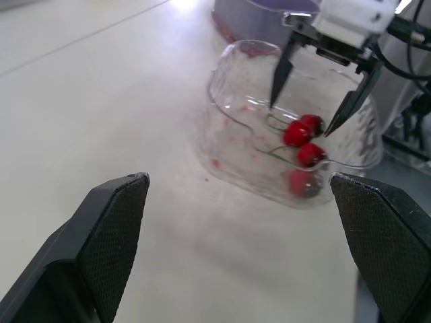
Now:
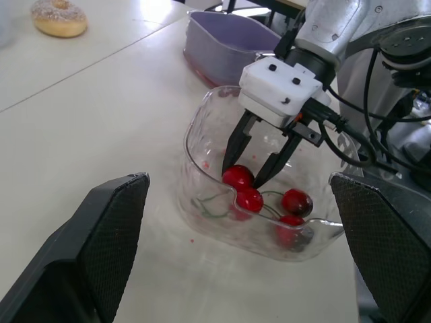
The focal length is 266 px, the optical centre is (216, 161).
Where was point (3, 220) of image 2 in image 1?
[44, 149]
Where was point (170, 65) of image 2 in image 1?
[197, 25]
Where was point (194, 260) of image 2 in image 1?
[210, 199]
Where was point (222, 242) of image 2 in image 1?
[237, 186]
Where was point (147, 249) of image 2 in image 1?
[167, 185]
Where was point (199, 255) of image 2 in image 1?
[214, 195]
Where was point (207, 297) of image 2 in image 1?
[220, 230]
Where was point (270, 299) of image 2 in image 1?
[278, 239]
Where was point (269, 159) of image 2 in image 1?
moved
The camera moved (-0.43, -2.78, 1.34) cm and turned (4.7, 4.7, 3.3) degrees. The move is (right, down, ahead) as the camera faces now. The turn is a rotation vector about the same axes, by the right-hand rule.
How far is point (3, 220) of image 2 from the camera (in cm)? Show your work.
In image 1: (44, 149)
Lens distortion: small
With the camera's turn undone = (44, 149) rotated by (-4.7, -4.7, -3.3) degrees = (11, 182)
Parallax in y = 182 - 220 = -38 px
Pixels from centre = 182 - 161 = 21 px
Depth = (focal length * move down - pixels from centre * move ahead) / parallax = (266 * (-2.78) - 21 * 1.34) / (-38) = (-739.48 - 28.14) / (-38) = -767.62 / (-38) = 20.2 cm
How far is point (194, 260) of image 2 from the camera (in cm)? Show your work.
In image 1: (210, 199)
Lens distortion: small
With the camera's turn undone = (210, 199) rotated by (-4.7, -4.7, -3.3) degrees = (191, 223)
Parallax in y = 223 - 260 = -37 px
Pixels from centre = 223 - 161 = 62 px
Depth = (focal length * move down - pixels from centre * move ahead) / parallax = (266 * (-2.78) - 62 * 1.34) / (-37) = (-739.48 - 83.08) / (-37) = -822.56 / (-37) = 22.2 cm
